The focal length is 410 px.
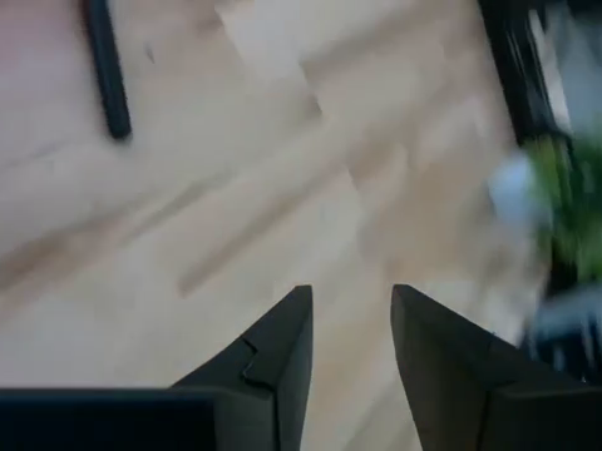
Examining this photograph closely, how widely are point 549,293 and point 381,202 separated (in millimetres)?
365

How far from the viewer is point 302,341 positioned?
79 mm

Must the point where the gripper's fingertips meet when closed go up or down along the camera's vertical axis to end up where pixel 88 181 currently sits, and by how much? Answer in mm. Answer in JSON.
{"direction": "up", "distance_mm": 42}

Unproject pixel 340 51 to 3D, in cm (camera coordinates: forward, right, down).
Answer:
(31.2, 3.1, -13.4)

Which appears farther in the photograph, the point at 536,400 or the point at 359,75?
the point at 359,75

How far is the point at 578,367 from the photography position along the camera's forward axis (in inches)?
24.65

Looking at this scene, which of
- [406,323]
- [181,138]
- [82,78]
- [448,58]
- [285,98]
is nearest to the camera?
[406,323]

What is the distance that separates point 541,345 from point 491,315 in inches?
10.53

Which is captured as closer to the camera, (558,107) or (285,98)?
(285,98)

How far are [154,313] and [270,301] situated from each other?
0.08 metres

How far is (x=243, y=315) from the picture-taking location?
258 mm

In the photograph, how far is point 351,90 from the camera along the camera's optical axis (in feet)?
1.05

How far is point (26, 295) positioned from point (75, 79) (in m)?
0.11

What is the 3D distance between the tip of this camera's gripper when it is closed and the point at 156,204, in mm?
154

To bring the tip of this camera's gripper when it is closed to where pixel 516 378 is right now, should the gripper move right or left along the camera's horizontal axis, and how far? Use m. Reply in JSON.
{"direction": "right", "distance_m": 0.017}

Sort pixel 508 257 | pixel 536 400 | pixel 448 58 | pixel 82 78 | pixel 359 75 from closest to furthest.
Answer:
pixel 536 400 < pixel 82 78 < pixel 359 75 < pixel 448 58 < pixel 508 257

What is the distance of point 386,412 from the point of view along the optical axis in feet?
1.12

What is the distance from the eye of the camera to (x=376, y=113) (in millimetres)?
337

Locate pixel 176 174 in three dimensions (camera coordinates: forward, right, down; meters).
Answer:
(0.233, -0.070, -0.029)

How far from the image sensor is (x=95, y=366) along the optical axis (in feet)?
0.68

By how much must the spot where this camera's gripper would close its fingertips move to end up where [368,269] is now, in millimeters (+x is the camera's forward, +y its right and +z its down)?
(221, 40, 16)

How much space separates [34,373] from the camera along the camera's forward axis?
0.19 m

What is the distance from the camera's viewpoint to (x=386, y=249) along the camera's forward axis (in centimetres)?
34.3

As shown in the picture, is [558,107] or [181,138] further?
[558,107]

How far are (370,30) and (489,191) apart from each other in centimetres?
23.1

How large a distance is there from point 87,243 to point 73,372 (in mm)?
63

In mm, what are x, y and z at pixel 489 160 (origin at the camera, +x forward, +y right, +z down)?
(452, 215, -73)
